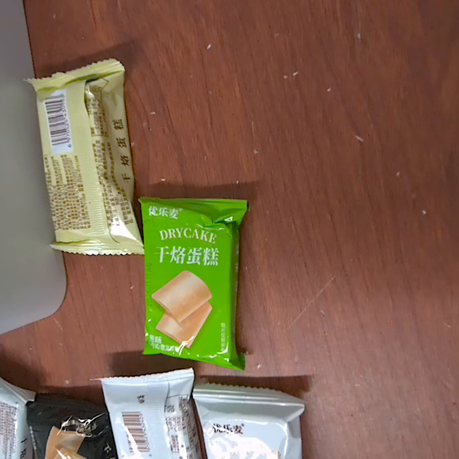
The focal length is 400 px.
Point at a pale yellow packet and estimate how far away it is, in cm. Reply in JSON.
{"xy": [89, 163], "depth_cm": 17.9}
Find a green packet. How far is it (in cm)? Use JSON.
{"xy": [192, 277], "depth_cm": 17.5}
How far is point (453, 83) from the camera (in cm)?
14.8
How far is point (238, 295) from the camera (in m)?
0.184
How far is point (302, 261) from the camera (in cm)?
17.4
